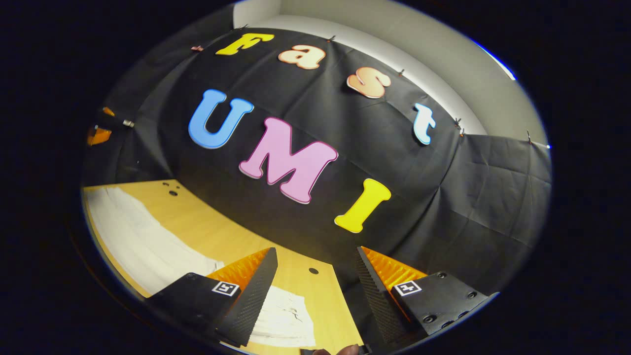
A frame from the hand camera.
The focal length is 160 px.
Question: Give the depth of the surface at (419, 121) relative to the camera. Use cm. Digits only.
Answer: 71.1

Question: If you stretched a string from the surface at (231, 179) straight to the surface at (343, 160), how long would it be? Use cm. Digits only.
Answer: 50.5

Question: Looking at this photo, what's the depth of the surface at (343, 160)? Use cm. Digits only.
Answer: 65.5

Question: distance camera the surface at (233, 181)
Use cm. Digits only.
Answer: 64.7

